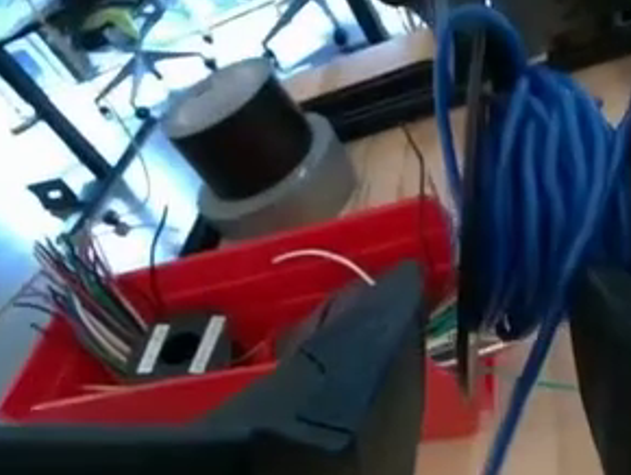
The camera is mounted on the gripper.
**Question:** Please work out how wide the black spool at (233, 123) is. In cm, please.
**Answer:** 9.6 centimetres

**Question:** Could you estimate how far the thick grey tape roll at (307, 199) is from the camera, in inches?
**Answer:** 23.1 inches

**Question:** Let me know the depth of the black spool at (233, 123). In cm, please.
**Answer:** 55.5 centimetres

